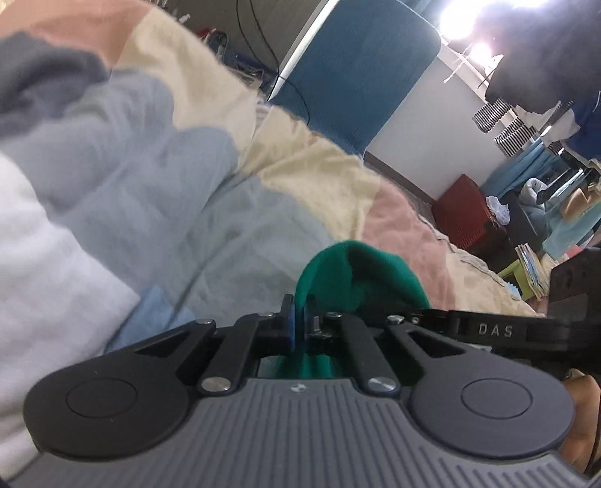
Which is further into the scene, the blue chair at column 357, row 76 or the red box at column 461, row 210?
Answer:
The red box is further.
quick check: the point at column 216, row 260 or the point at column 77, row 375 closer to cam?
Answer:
The nearer one is the point at column 77, row 375.
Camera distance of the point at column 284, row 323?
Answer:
4 inches or so.
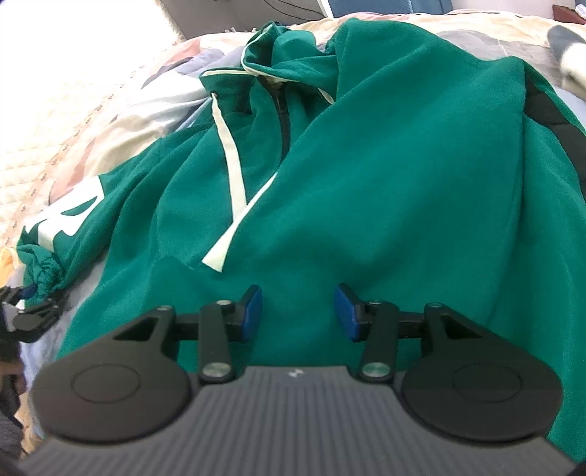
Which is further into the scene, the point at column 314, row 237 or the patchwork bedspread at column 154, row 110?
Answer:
The patchwork bedspread at column 154, row 110 is further.
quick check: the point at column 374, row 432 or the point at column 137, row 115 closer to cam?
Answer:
The nearer one is the point at column 374, row 432.
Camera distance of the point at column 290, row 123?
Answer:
12 inches or so.
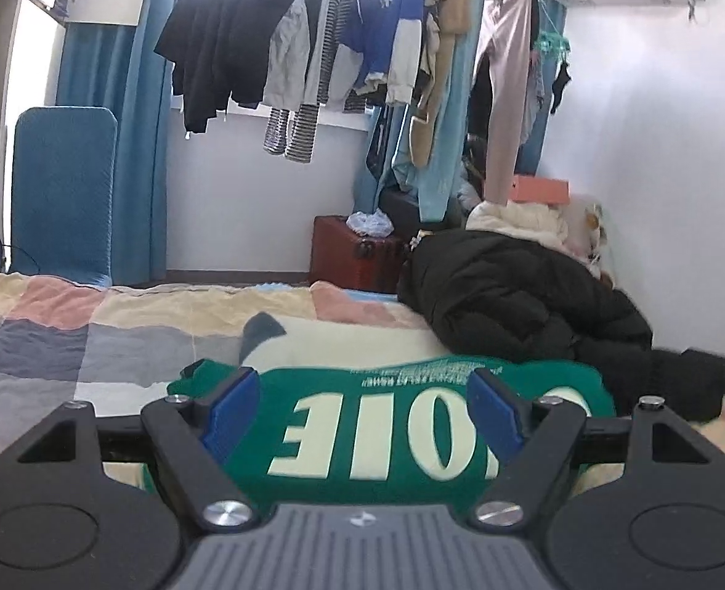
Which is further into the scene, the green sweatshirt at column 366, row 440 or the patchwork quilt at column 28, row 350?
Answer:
The patchwork quilt is further.
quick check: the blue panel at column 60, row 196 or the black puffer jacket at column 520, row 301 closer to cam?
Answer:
The nearer one is the black puffer jacket.
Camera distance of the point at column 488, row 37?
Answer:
70 inches or so.
